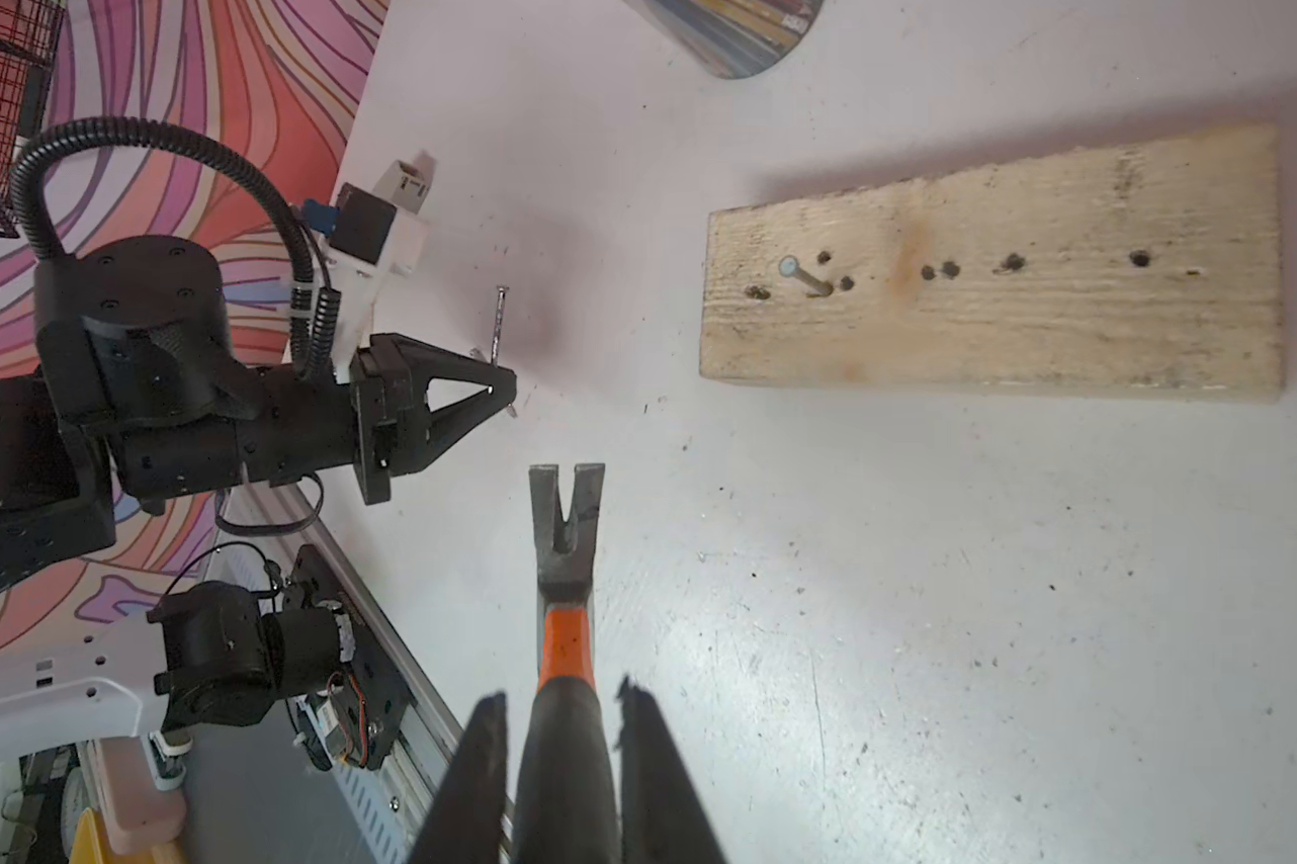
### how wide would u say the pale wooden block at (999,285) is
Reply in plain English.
I'd say 8.2 cm.

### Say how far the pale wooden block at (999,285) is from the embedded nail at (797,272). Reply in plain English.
Straight line: 7.5 cm.

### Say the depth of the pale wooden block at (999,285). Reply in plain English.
Approximately 25.5 cm.

